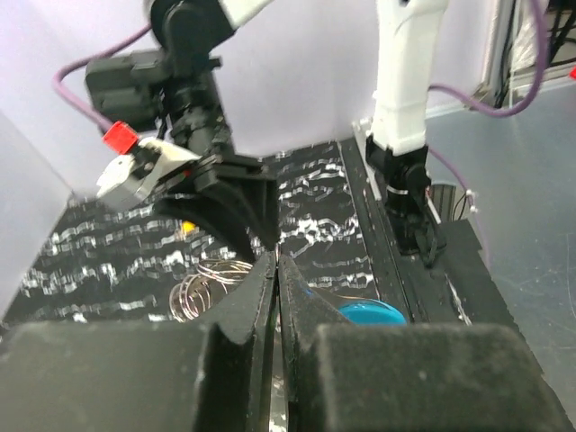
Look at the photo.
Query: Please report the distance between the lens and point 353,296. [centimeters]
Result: Looks like 51.8 cm.
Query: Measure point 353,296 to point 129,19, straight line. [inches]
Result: I'd say 24.6 in.
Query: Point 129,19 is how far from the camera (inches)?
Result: The camera is 25.0 in from point 129,19.
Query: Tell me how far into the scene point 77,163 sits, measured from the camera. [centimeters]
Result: About 86.9 cm from the camera.
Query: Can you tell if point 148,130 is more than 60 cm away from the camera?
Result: no
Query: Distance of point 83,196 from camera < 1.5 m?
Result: yes
